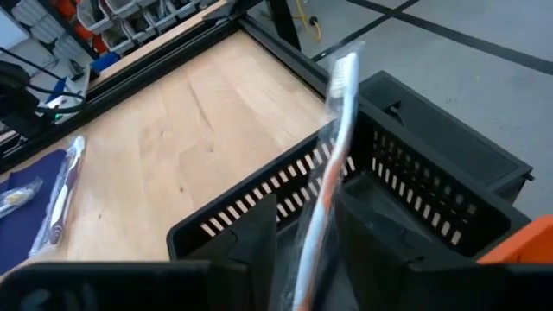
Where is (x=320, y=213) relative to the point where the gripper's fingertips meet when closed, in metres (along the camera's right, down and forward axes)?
(0.014, 0.014, 0.054)

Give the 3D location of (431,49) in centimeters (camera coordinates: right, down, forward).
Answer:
(84.4, -59.2, 152.9)

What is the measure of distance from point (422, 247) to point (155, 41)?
64.0cm

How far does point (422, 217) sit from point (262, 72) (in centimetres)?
26.2

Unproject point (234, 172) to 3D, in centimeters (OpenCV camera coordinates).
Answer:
(-4.1, 1.4, 26.9)

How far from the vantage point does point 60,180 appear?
0.351m

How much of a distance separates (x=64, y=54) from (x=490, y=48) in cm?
280.9

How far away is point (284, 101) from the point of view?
0.309 meters

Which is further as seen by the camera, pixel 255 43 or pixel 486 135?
pixel 486 135

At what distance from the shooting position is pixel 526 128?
1071mm

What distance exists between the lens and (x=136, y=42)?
182.9 centimetres

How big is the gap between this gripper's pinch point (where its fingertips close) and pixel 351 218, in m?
0.025

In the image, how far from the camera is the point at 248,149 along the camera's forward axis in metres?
0.282

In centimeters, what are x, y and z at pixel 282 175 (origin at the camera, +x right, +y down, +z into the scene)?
(0.3, 1.2, 19.2)

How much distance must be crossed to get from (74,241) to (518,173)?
2.303 feet

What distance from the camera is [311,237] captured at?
16.2 cm

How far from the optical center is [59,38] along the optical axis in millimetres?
2039

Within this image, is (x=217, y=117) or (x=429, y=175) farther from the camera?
(x=217, y=117)

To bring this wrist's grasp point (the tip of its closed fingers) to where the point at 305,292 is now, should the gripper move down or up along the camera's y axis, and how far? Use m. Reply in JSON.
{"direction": "down", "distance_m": 0.057}

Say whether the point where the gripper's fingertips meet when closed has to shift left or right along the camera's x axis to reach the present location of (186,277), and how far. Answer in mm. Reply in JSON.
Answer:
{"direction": "left", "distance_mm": 22}

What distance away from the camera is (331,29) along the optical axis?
2035mm

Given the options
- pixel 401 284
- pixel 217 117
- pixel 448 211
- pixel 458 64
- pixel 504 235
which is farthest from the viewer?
pixel 458 64

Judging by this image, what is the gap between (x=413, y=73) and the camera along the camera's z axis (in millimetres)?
1466

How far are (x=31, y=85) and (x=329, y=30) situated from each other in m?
1.955

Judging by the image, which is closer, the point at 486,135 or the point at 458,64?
the point at 486,135

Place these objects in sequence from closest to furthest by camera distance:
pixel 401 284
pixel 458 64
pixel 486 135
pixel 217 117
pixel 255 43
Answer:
1. pixel 401 284
2. pixel 217 117
3. pixel 255 43
4. pixel 486 135
5. pixel 458 64

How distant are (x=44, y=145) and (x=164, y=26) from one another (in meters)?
1.680
